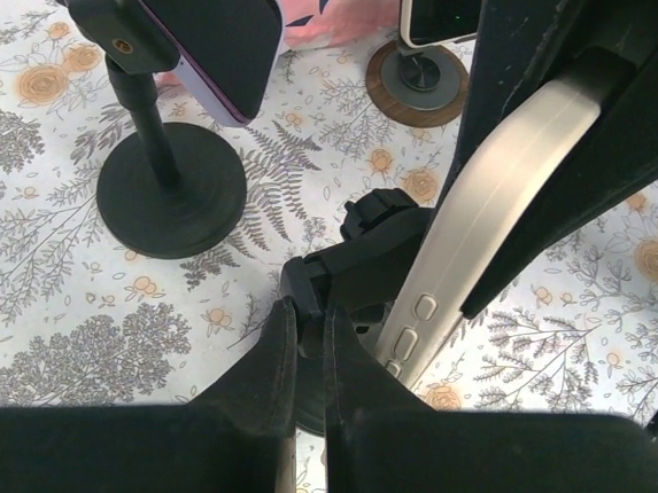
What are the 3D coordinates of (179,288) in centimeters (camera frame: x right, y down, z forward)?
(-10.9, 3.1, 35.8)

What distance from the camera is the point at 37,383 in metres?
0.325

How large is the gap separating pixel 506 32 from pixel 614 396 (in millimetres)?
351

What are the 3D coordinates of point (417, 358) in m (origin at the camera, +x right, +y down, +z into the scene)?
(0.020, 0.025, 0.110)

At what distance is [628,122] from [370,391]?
67 millimetres

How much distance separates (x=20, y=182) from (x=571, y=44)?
1.310 feet

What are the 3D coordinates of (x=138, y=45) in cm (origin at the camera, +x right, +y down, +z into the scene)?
(-6.9, -7.3, 17.7)

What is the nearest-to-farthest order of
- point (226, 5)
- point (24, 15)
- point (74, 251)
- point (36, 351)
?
point (226, 5) → point (36, 351) → point (74, 251) → point (24, 15)

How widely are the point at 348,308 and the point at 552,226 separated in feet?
0.227

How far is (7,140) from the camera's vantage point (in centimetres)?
38.6

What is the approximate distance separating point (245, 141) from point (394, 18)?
179 millimetres

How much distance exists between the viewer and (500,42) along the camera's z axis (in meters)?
0.098

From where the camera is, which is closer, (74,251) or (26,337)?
(26,337)

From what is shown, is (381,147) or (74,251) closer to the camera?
(74,251)

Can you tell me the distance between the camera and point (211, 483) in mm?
36

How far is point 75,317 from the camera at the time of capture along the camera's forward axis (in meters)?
0.343

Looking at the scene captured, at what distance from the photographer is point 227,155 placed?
15.14 inches

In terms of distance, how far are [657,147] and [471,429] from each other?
0.080 metres

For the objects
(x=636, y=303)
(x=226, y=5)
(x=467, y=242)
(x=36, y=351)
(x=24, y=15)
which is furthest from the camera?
(x=24, y=15)

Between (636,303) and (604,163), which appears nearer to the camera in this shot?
(604,163)

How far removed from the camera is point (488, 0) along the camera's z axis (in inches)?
3.78

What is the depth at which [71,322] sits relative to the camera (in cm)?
34.1

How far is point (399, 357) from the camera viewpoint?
0.367 ft
